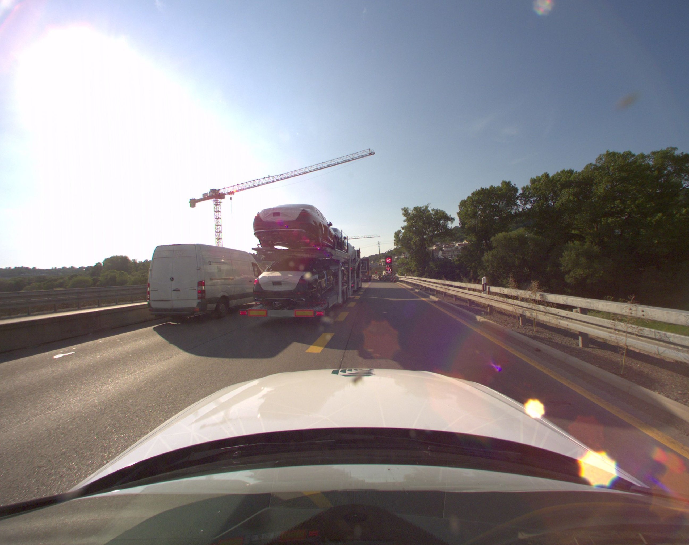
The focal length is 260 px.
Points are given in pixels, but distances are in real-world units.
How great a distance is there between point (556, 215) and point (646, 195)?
559 inches

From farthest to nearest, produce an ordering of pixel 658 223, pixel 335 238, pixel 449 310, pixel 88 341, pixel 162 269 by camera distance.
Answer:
pixel 658 223 > pixel 335 238 > pixel 449 310 > pixel 162 269 > pixel 88 341

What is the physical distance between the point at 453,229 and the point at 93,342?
7938cm

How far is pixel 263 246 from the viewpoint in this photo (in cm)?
762

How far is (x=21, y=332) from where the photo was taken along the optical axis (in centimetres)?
572

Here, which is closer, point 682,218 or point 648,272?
point 682,218

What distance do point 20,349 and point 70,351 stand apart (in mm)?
1363

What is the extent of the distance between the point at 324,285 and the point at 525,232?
6138cm

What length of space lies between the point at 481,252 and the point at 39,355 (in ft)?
263

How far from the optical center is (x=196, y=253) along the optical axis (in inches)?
323

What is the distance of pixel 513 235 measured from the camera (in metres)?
57.6

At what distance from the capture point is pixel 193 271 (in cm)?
796

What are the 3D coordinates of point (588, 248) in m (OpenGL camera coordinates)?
(46.40, 4.20, -49.98)

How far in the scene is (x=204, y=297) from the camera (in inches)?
327

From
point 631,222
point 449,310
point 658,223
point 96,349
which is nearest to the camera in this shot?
point 96,349

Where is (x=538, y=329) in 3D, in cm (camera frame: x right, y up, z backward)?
(460, -140, -626)

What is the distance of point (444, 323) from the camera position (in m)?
7.27

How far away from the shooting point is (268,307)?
25.2 feet

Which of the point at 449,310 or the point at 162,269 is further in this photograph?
the point at 449,310

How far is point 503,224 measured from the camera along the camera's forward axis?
64812 millimetres

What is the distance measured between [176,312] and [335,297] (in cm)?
530

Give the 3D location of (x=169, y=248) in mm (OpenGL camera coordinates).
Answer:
(-5449, 665, -7822)

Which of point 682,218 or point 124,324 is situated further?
point 682,218
